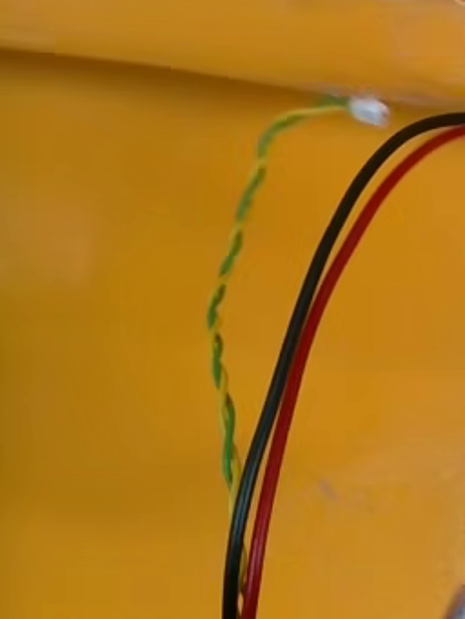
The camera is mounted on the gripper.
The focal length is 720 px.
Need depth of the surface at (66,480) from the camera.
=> 238 millimetres
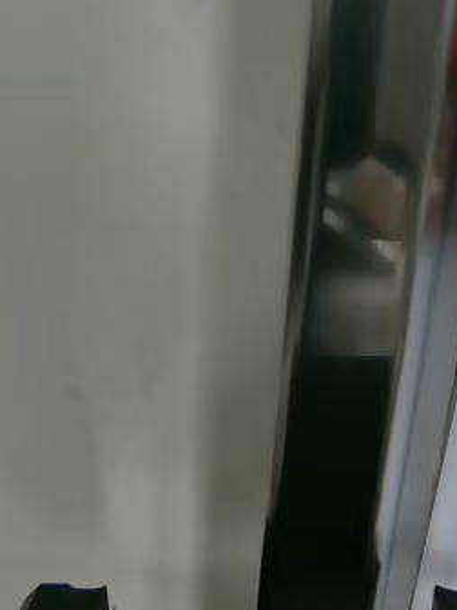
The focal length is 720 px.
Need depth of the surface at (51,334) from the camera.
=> 105 millimetres
